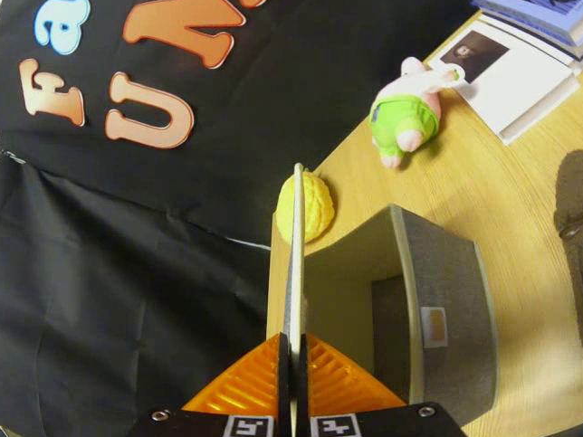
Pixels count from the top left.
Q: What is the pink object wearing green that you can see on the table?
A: A toy pig
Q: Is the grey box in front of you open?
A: Yes, it's open.
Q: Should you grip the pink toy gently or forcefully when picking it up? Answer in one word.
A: Gently
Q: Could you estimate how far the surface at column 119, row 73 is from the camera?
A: approximately 0.636 m
